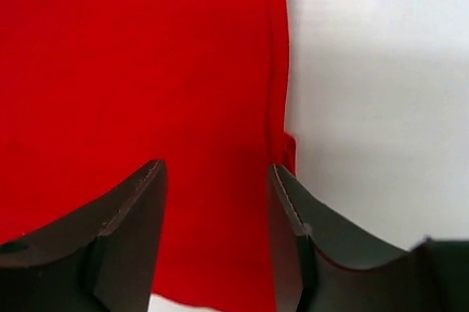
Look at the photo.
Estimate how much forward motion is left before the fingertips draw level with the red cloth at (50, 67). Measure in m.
0.076
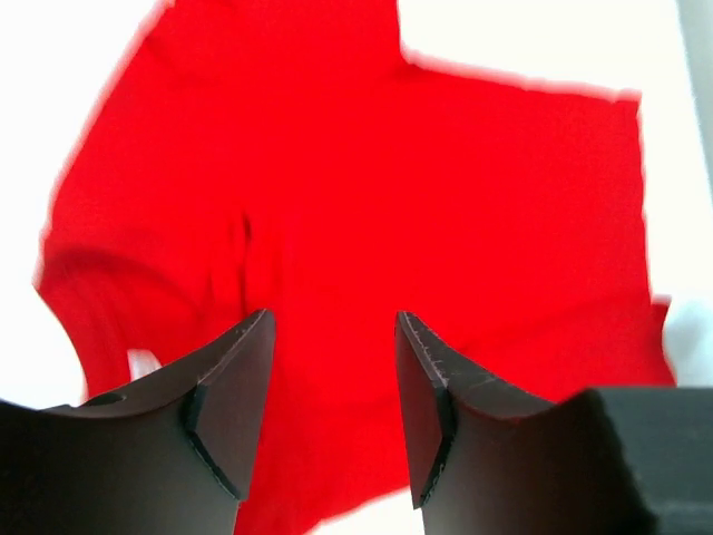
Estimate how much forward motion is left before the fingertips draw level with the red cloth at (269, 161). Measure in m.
0.173
